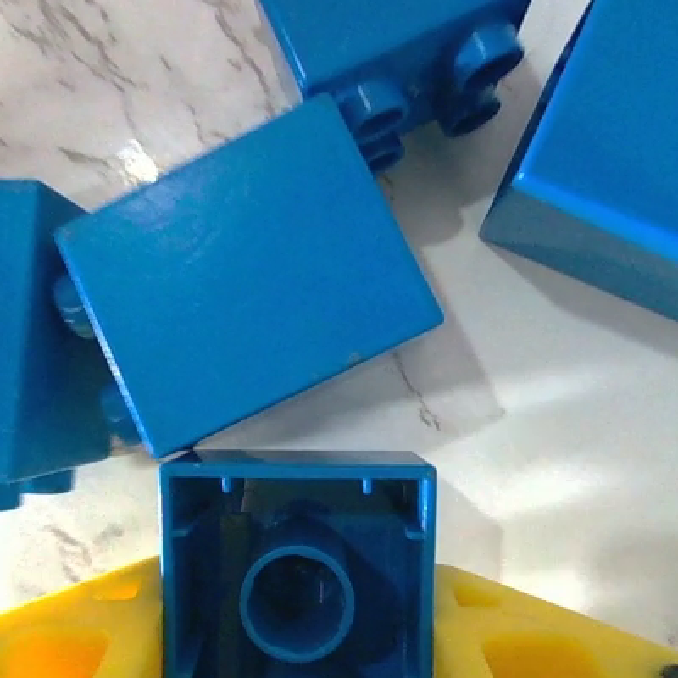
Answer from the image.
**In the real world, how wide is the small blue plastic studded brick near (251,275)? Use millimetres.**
About 38 mm.

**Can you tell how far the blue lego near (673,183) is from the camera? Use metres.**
About 0.075 m from the camera.

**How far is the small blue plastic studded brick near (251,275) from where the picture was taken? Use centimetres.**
Looks like 8.0 cm.

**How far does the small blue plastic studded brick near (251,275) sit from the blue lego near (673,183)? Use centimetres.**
Roughly 4.9 cm.

